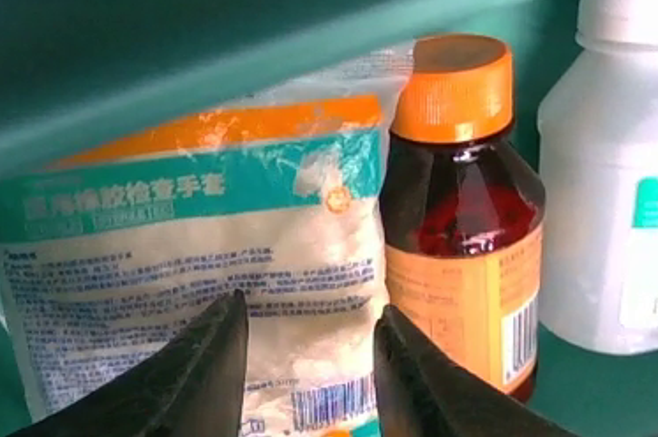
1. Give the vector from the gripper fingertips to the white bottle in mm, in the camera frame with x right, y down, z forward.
(76, -43, 9)
